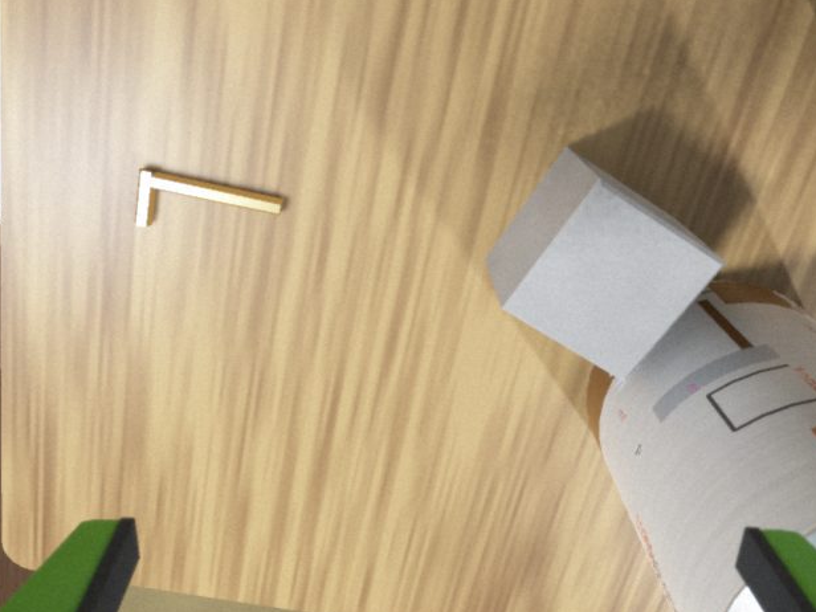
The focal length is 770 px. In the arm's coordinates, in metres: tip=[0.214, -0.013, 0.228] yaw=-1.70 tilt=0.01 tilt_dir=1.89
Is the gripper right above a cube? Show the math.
Cube: pixel (598, 265)
Where the gripper would land: (412, 245)
Error right in the image ≈ 0.044 m
Error up in the image ≈ 0.009 m, after correcting for the viewing angle (in raw pixels, the point is below the landing spot)
Image right, in the arm's axes = (cos(yaw), sin(yaw)) = (cos(-1.70), sin(-1.70)) = (-0.129, -0.992)
Image up, in the arm's axes = (-sin(yaw), cos(yaw)) = (0.992, -0.129)
Move = error right × image right + error up × image up = 0.044 × (-0.129, -0.992) + 0.009 × (0.992, -0.129) = (0.003, -0.045) m
Goal = tip + move = (0.214, -0.013) + (0.003, -0.045) = (0.217, -0.058) m
Length of the move = √(0.003² + (-0.045)²) = 0.045 m
Lined up (within 0.02 m)? 0.045 ≥ 0.02, so no
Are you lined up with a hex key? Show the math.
Hex key: pixel (196, 191)
Where the gripper would land: (412, 245)
Error right in the image ≈ -0.062 m
Error up in the image ≈ 0.016 m
Image right, in the arm's axes = (cos(yaw), sin(yaw)) = (cos(-1.70), sin(-1.70)) = (-0.129, -0.992)
Image up, in the arm's axes = (-sin(yaw), cos(yaw)) = (0.992, -0.129)
Move = error right × image right + error up × image up = -0.062 × (-0.129, -0.992) + 0.016 × (0.992, -0.129) = (0.024, 0.059) m
Goal = tip + move = (0.214, -0.013) + (0.024, 0.059) = (0.238, 0.046) m
Length of the move = √(0.024² + 0.059²) = 0.064 m
Lined up (within 0.02 m)? 0.064 ≥ 0.02, so no
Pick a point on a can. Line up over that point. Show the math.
Can: pixel (770, 457)
Where the gripper would land: (412, 245)
Error right in the image ≈ 0.071 m
Error up in the image ≈ -0.015 m
Image right, in the arm's axes = (cos(yaw), sin(yaw)) = (cos(-1.70), sin(-1.70)) = (-0.129, -0.992)
Image up, in the arm's axes = (-sin(yaw), cos(yaw)) = (0.992, -0.129)
Move = error right × image right + error up × image up = 0.071 × (-0.129, -0.992) + (-0.015) × (0.992, -0.129) = (-0.024, -0.068) m
Goal = tip + move = (0.214, -0.013) + (-0.024, -0.068) = (0.190, -0.081) m
Length of the move = √((-0.024)² + (-0.068)²) = 0.072 m
Lined up before moving (within 0.02 m)? 0.072 ≥ 0.02, so no
